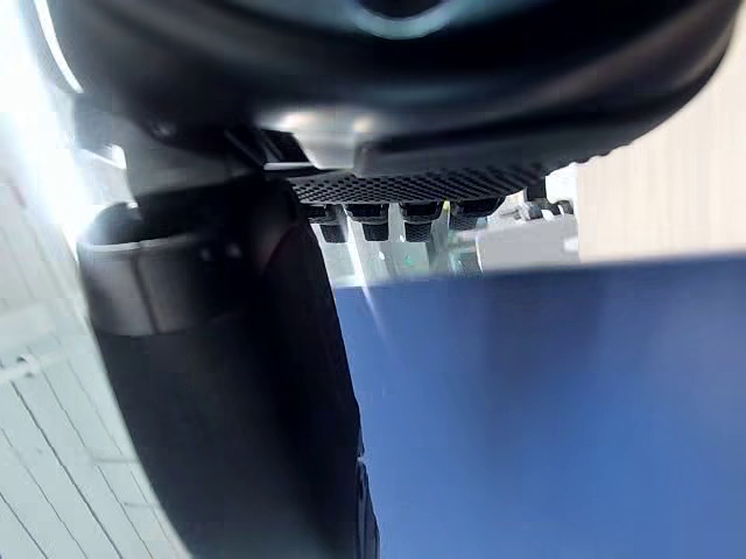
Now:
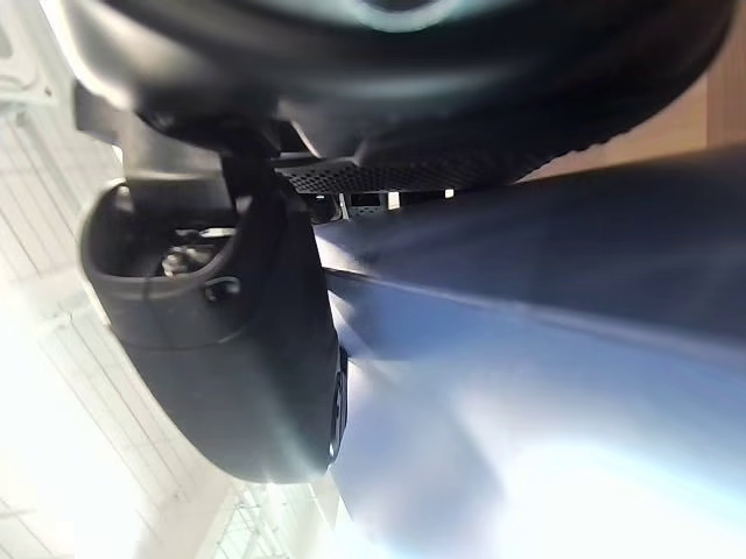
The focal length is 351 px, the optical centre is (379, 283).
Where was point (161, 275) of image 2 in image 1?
moved
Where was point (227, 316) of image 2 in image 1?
moved
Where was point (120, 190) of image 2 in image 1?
moved
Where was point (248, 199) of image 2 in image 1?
moved
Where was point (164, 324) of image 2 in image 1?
moved
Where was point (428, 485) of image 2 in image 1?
out of view
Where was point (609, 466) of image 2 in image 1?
out of view
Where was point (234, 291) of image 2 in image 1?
moved
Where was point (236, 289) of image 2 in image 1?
moved
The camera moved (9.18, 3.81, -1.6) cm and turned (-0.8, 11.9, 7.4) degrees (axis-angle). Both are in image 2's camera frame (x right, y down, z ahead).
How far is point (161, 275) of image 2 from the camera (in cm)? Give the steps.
In image 1: it moved, so can't triangulate
Depth ≈ 4.7 cm
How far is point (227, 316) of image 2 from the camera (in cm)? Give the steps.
In image 1: it moved, so can't triangulate
Depth ≈ 4.5 cm
